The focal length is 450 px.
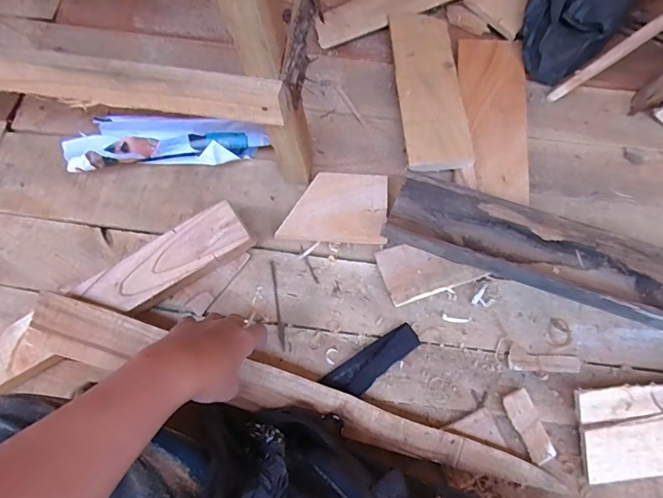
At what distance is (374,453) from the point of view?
490mm

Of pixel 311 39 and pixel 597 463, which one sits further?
pixel 311 39

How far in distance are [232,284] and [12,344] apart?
245 mm

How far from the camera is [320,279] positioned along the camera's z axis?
0.56 m

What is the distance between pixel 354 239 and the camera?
560 millimetres

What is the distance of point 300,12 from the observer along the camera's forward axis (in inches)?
17.47

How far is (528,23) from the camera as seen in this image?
2.015 feet

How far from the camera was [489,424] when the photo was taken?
1.630 ft

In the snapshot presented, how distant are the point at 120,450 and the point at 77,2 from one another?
27.11 inches

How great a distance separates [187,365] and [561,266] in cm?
43.5

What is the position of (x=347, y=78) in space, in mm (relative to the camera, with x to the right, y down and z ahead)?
(24, -247, 652)

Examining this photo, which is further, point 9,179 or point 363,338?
point 9,179

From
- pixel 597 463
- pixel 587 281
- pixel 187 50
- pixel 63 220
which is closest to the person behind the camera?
pixel 597 463

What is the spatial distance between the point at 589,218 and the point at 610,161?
96 millimetres

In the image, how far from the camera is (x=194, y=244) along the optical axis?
0.53 meters

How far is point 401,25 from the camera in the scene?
2.162 feet

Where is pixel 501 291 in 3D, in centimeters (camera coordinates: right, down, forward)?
(21.2, 5.3, 55.5)

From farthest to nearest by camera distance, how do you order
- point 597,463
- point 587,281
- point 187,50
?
point 187,50 → point 587,281 → point 597,463

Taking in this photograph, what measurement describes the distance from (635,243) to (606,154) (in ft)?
0.57

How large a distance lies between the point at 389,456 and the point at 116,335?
0.33 m

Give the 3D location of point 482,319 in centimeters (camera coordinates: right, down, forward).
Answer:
(18.3, 8.5, 54.1)

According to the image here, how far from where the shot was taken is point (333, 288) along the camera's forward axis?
56.0cm

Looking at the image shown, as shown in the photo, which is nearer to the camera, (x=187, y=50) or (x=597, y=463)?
(x=597, y=463)
